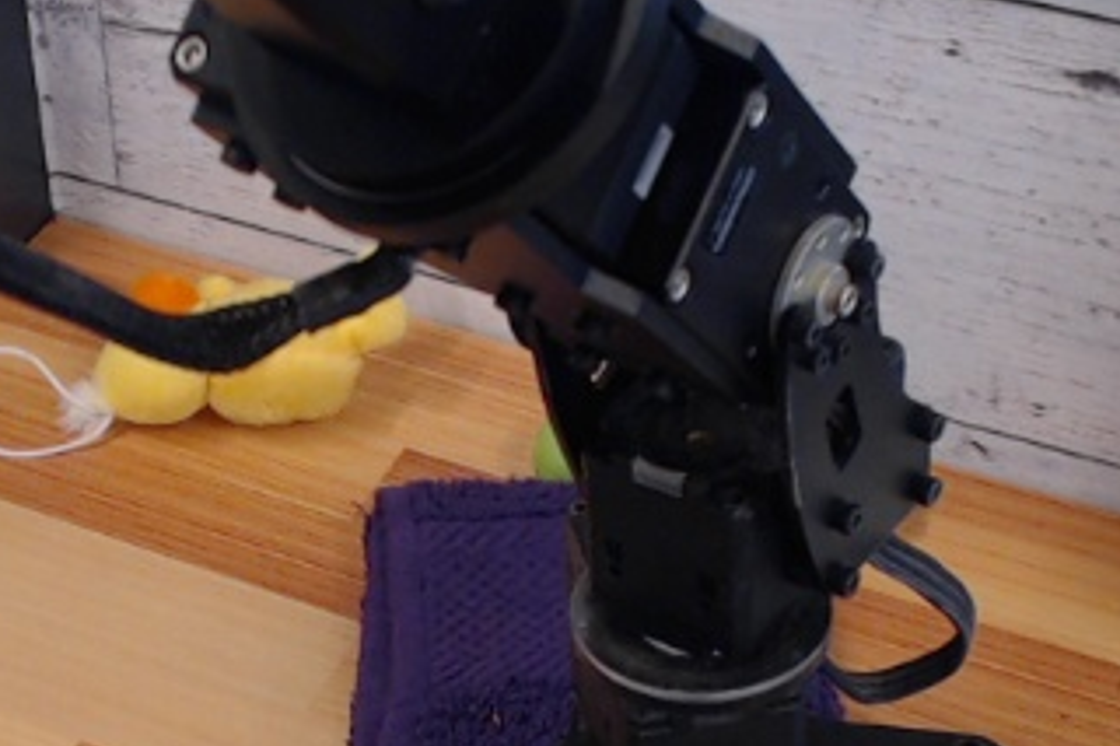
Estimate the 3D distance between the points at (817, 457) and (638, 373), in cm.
2.7
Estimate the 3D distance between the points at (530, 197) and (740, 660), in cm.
11.7
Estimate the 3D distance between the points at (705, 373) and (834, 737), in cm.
12.1
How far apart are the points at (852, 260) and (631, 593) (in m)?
0.06
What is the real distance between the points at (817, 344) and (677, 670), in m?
0.06
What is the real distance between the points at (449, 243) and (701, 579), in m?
0.08
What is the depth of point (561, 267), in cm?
24.0
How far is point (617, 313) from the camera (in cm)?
24.3
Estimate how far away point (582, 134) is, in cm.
20.7
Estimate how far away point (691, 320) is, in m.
0.25
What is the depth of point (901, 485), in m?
0.31
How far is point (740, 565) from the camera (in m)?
0.30
